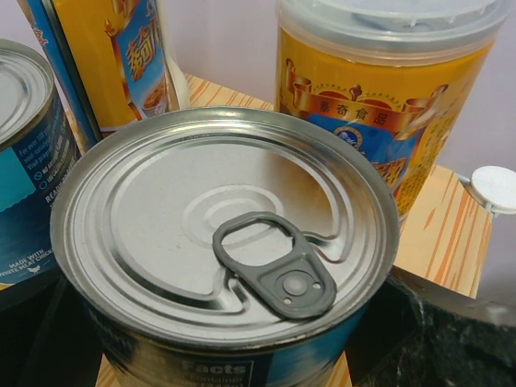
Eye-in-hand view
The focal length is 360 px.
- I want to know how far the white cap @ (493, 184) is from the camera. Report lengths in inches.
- roughly 9.0in
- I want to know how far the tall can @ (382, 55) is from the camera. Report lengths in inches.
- roughly 3.6in
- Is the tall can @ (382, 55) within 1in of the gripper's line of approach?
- no
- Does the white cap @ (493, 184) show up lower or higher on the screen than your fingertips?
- higher
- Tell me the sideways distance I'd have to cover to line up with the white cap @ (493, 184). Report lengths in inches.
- right by 6.7in
